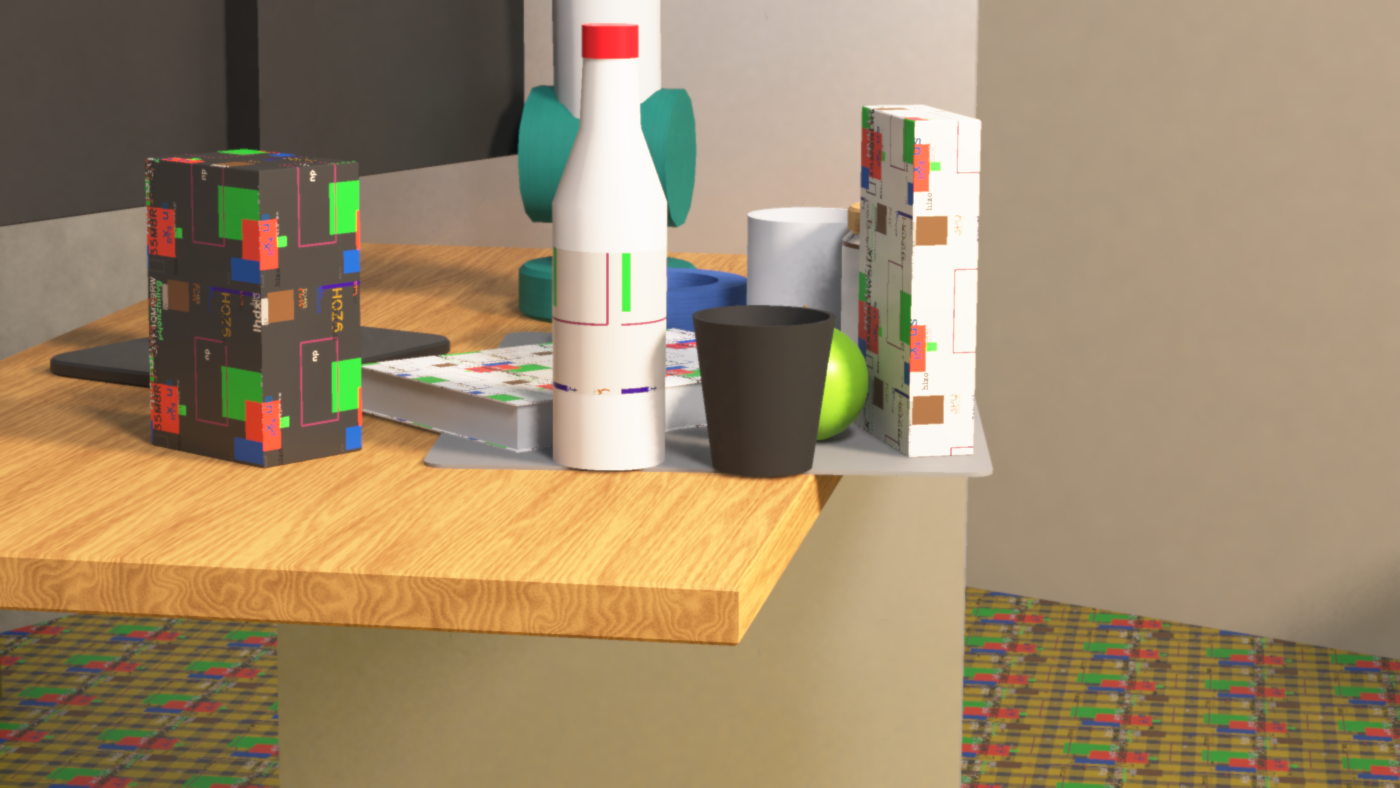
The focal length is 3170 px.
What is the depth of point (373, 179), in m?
2.579
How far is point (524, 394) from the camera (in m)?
1.732
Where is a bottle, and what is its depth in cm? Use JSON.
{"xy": [609, 272], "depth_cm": 164.4}
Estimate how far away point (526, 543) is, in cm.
150.0
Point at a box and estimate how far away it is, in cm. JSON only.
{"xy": [919, 277], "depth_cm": 168.5}
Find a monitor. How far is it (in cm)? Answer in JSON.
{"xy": [248, 94], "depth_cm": 193.8}
